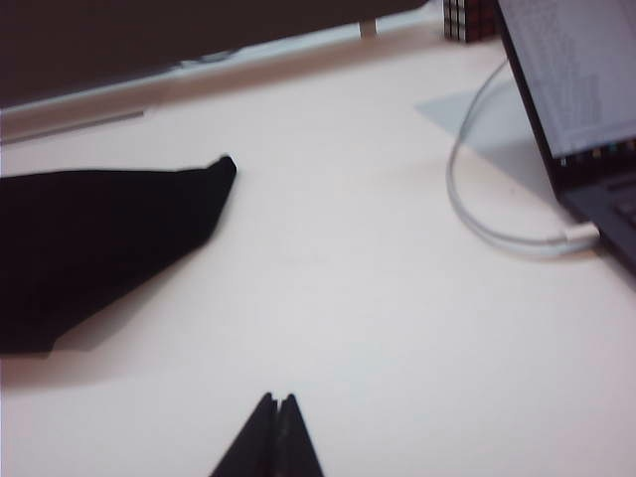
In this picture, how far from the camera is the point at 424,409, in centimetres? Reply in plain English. From where the picture was taken, the point at 424,409 is about 21.3 cm away.
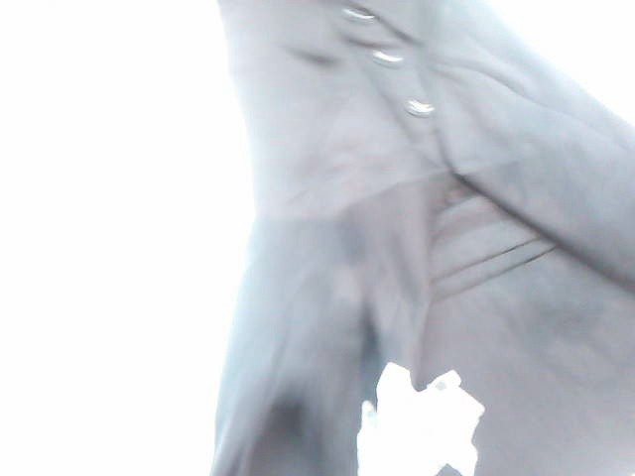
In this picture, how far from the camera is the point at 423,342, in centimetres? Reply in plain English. From where the picture was taken, the point at 423,342 is about 26.4 cm away.
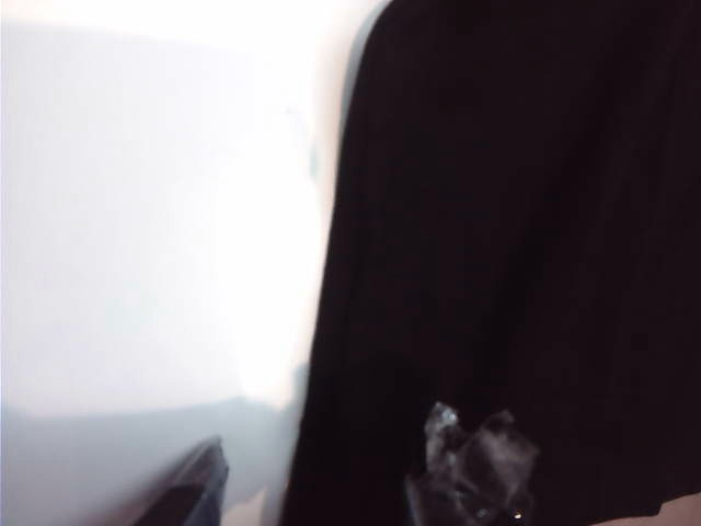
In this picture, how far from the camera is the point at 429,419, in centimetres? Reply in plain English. From where the picture was taken, the point at 429,419 is about 12.7 cm away.
